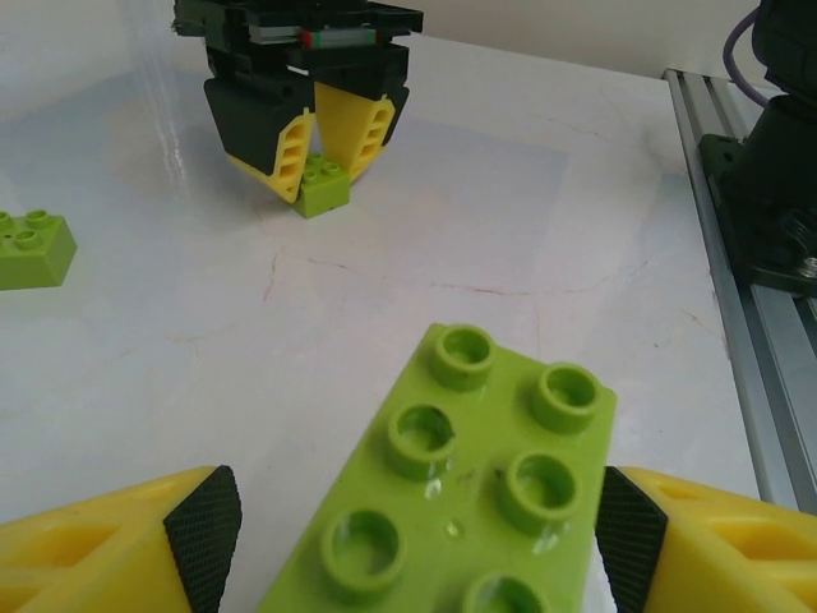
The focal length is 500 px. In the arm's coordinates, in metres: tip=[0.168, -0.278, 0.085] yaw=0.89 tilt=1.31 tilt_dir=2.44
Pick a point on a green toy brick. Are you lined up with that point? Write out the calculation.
Green toy brick: pixel (461, 505)
Going straight down, the gripper lands at: (417, 492)
Error right in the picture ≈ 0.003 m
Error up in the picture ≈ -0.016 m
Picture right, in the arm's axes = (cos(yaw), sin(yaw)) = (cos(0.89), sin(0.89)) = (0.629, 0.777)
Picture up, in the arm's axes = (-sin(yaw), cos(yaw)) = (-0.777, 0.629)
Move = error right × picture right + error up × picture up = 0.003 × (0.629, 0.777) + (-0.016) × (-0.777, 0.629) = (0.014, -0.008) m
New position = tip + move = (0.168, -0.278) + (0.014, -0.008) = (0.182, -0.286) m
Length of the move = √(0.014² + (-0.008)²) = 0.016 m
Lined up (within 0.02 m)? 0.016 < 0.02, so yes
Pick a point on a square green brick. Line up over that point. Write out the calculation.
Square green brick: pixel (324, 192)
Going straight down, the gripper lands at: (417, 492)
Error right in the picture ≈ -0.047 m
Error up in the picture ≈ 0.213 m
Picture right, in the arm's axes = (cos(yaw), sin(yaw)) = (cos(0.89), sin(0.89)) = (0.629, 0.777)
Picture up, in the arm's axes = (-sin(yaw), cos(yaw)) = (-0.777, 0.629)
Move = error right × picture right + error up × picture up = -0.047 × (0.629, 0.777) + 0.213 × (-0.777, 0.629) = (-0.195, 0.097) m
New position = tip + move = (0.168, -0.278) + (-0.195, 0.097) = (-0.027, -0.181) m
Length of the move = √((-0.195)² + 0.097²) = 0.218 m
Lined up to begin with (within 0.02 m)? 0.218 ≥ 0.02, so no
